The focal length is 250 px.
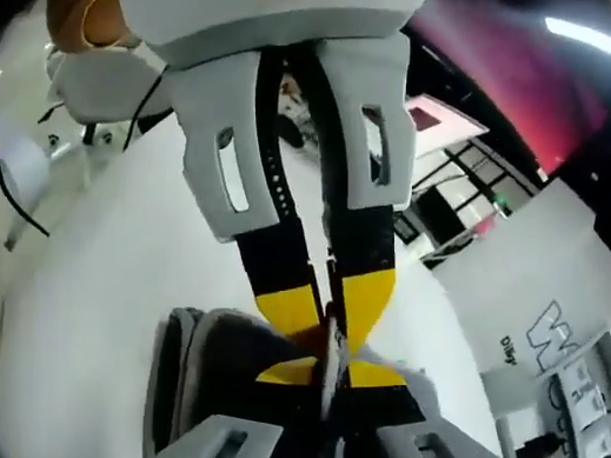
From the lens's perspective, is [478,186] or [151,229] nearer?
[151,229]

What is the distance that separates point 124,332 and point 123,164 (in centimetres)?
14.5

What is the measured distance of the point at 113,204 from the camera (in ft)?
0.47

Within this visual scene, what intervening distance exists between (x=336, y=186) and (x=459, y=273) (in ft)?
10.04

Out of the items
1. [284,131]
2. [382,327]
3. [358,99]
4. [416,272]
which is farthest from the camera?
[416,272]

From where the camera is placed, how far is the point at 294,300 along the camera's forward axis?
13.2cm

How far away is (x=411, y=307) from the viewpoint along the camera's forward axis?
484mm

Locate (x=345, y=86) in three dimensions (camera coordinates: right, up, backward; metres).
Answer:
(0.016, 0.059, -0.089)

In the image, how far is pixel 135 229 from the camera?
0.496ft

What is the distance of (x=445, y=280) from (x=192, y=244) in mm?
3073

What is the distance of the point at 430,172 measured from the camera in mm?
4074

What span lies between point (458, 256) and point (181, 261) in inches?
124.74

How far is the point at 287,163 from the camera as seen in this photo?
1.479ft

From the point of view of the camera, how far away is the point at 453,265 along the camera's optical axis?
2615 mm

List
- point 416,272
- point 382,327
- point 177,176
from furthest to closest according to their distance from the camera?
point 416,272
point 382,327
point 177,176

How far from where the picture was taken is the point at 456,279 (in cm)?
250.2

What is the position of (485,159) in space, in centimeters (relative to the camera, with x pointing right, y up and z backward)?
(305.9, 125.3, -329.6)

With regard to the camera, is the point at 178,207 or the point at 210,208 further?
the point at 178,207

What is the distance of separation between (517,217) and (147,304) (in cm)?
339.8

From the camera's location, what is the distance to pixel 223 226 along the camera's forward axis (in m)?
0.11

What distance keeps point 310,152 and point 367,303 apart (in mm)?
529

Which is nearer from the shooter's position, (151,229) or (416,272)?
(151,229)

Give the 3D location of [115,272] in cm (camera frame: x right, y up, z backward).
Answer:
(-12.2, -2.5, -12.2)
